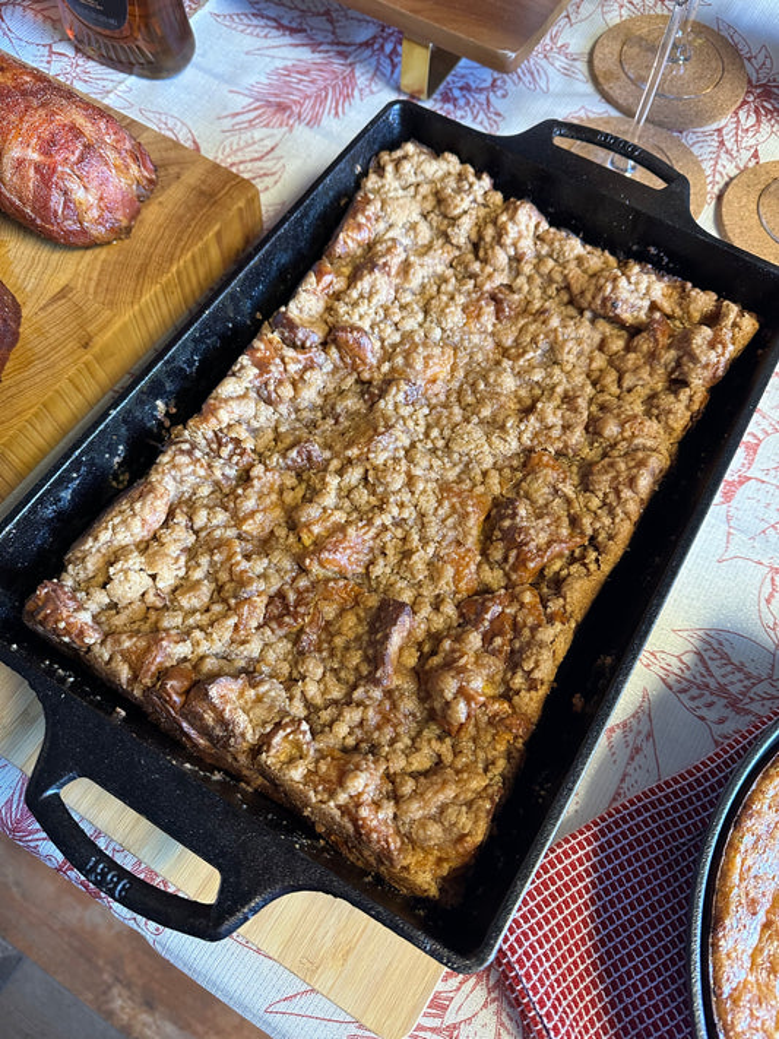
How long would the round wooden coaster seen at (678, 82) be if I held it up to a ruler? Reply in plain English. Answer: close to 4.2 in
How long is the cast iron pan handle seen at (162, 810), measured along its longest visible side? Reply in plain English. Answer: Roughly 5.0 in at its longest.
I need to know which is nearer the camera, the round wooden coaster seen at (678, 82) or the cast iron pan handle seen at (162, 810). Reply in plain English. Answer: It's the cast iron pan handle.
What distance separates the round wooden coaster seen at (678, 82) from the cast iron pan handle seen at (162, 810)? Reply in plain English. Answer: That's roughly 23.1 in.
